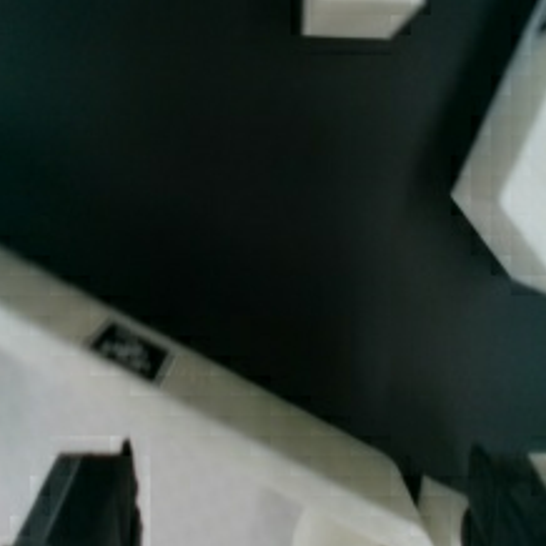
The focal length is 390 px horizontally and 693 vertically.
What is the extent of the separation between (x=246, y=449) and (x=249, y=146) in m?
0.061

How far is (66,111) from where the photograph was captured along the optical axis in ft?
0.459

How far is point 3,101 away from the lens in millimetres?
139

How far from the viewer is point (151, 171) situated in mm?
143

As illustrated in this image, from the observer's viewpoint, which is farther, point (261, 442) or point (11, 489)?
point (11, 489)

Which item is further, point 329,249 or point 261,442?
point 329,249

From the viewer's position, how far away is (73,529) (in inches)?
2.62

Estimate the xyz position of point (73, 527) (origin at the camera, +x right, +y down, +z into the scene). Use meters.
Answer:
(-0.033, 0.024, 0.067)

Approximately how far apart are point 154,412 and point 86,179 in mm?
59

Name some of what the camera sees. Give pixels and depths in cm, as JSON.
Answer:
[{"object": "small tag", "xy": [128, 354], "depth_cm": 12.4}]

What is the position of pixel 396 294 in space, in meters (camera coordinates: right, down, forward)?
(0.047, 0.005, 0.150)

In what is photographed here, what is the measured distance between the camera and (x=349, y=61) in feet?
0.469

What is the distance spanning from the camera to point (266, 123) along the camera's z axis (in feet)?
0.470

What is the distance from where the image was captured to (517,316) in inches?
6.01

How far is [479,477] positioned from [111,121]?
0.420 feet

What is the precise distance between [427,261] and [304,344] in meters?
0.050

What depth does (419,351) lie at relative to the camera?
15.2cm
